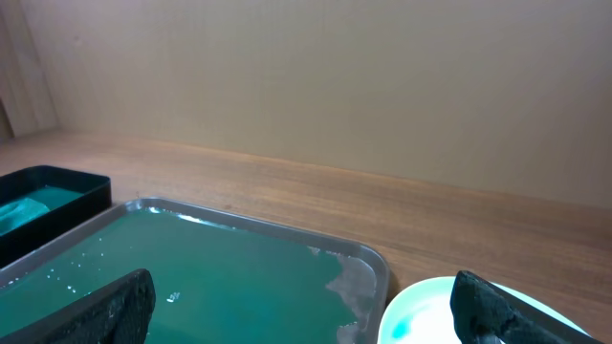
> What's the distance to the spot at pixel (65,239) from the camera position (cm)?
39.7
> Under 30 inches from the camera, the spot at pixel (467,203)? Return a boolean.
True
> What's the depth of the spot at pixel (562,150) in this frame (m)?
0.498
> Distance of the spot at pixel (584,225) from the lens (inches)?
18.2
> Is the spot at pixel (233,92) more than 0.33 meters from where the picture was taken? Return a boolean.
True
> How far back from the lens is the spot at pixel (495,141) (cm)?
52.6
